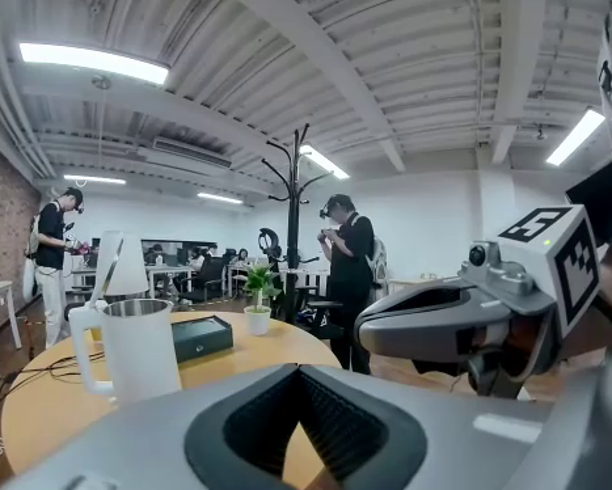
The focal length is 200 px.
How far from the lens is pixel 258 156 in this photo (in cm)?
364.3

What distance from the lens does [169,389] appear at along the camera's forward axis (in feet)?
0.897

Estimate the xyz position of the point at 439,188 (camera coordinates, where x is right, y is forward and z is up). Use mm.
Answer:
(2268, 3028, 1008)

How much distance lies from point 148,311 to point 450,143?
4.032 meters

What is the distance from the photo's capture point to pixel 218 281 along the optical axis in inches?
105.90

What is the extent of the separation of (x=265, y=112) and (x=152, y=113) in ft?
4.600

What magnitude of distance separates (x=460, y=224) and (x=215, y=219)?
220.73 inches

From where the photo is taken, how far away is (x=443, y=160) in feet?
9.788

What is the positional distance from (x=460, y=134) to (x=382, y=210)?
181.1cm

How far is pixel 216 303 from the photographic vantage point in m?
3.681

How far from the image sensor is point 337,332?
134.2cm

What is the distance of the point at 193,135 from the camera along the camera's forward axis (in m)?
2.742

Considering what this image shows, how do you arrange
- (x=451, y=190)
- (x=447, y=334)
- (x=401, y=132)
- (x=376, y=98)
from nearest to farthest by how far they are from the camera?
(x=447, y=334) → (x=376, y=98) → (x=401, y=132) → (x=451, y=190)

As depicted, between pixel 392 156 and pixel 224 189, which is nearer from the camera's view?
pixel 392 156

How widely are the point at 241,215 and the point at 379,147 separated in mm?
3960

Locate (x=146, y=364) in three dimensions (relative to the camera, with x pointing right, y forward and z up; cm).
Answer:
(-27.7, 24.3, -20.2)

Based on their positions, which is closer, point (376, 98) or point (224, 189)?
point (376, 98)

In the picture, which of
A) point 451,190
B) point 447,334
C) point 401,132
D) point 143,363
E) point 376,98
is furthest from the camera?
point 451,190

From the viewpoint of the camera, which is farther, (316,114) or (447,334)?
(316,114)

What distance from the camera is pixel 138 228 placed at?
3764mm

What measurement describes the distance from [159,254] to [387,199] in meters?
4.526

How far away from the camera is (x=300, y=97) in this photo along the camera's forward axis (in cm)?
216.5

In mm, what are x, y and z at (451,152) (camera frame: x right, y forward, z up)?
(2502, 2905, 1640)
